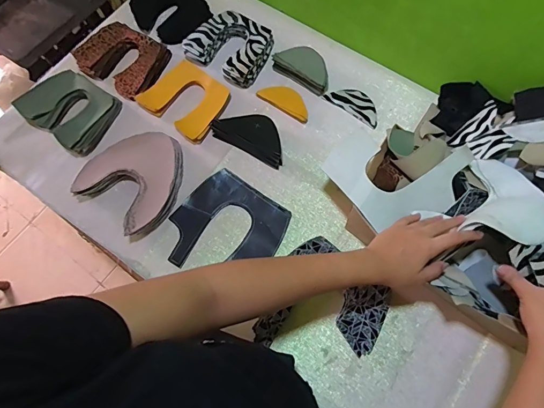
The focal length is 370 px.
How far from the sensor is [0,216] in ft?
5.206

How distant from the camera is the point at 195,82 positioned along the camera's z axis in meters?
0.749

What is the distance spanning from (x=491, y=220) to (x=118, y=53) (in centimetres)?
76.0

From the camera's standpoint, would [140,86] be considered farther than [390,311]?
Yes

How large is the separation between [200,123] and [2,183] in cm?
134.1

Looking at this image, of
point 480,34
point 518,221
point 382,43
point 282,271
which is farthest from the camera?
point 382,43

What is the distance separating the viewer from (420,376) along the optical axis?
54.1 cm

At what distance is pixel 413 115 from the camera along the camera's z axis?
2.236ft

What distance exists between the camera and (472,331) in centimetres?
55.3

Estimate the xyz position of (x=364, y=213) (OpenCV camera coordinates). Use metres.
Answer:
(0.132, 0.014, 0.523)

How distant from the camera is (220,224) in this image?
2.139 feet

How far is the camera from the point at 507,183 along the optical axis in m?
0.524

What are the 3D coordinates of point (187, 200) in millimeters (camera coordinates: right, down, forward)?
(-150, -6, 666)

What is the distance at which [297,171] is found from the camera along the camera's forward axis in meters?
0.672

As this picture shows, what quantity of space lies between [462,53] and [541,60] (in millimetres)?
113

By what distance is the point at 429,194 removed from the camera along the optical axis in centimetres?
53.6

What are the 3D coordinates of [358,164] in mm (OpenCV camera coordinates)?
(129, -59, 547)

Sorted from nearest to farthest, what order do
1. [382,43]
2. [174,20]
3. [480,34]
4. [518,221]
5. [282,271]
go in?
[282,271] → [518,221] → [480,34] → [382,43] → [174,20]

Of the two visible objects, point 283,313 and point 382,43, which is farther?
point 382,43

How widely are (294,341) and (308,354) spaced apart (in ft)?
0.095

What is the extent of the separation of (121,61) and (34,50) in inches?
8.99

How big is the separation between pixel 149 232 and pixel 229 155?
197 millimetres
